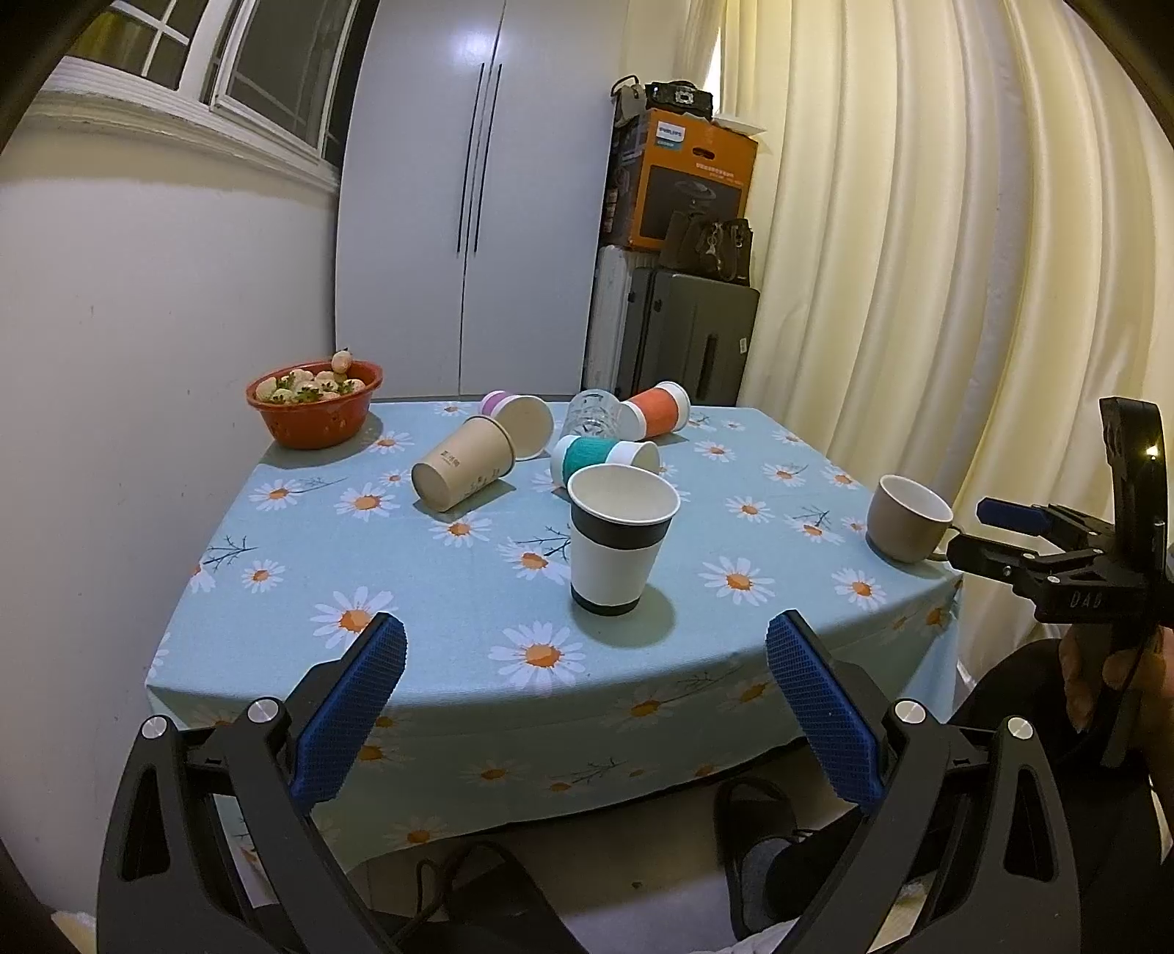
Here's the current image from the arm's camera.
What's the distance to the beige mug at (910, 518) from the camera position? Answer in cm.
~37.9 cm.
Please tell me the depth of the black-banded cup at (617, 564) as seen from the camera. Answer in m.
~0.289 m.
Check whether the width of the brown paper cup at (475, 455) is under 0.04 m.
No.
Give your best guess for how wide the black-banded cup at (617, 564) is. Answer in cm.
~5.9 cm.
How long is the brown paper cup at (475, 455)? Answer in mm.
~102 mm.
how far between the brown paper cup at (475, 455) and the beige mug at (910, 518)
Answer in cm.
~43.9 cm.
